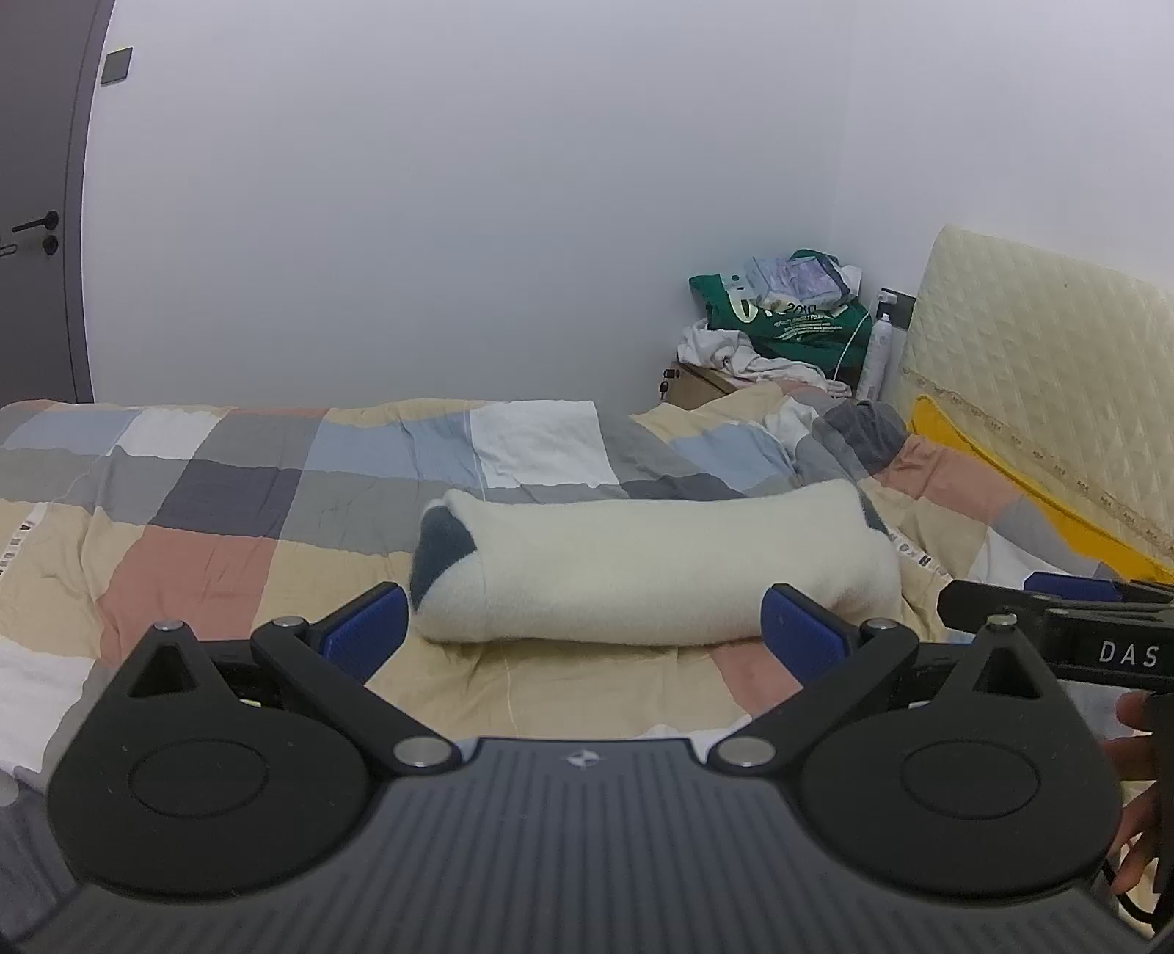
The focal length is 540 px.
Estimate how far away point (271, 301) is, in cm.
115.4
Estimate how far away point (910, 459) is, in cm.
79.4
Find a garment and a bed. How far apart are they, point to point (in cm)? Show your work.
Garment: at (654, 566), depth ≈ 46.1 cm
Bed: at (221, 558), depth ≈ 48.5 cm
Difference in the image plane ≈ 46.4 cm
Depth difference = 48.5 − 46.1 = 2.4 cm
Straight-line distance = √(difference in the image plane² + depth difference²) = √(46.4² + 2.4²) = 46.5 cm
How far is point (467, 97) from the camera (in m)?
1.05
